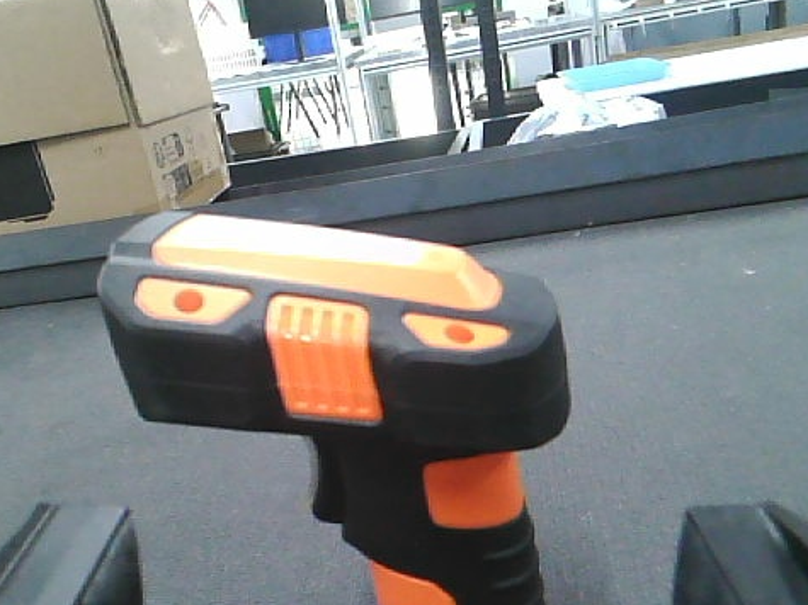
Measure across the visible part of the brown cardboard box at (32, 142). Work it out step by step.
Real size ≈ 22.1 cm
Edge pixels: (12, 1), (44, 224)
Apparent size = √((44 - 12)² + (224 - 1)²) = 225 px
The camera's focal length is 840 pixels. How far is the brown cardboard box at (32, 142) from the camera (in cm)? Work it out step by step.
Distance = focal length · real size / apparent size = 840 · 22.1 / 225 = 82.5 cm
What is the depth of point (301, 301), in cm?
18.9
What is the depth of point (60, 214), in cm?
89.7
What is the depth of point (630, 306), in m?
0.60
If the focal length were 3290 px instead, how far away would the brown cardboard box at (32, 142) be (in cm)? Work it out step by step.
Distance = focal length · real size / apparent size = 3290 · 22.1 / 225 = 323.2 cm
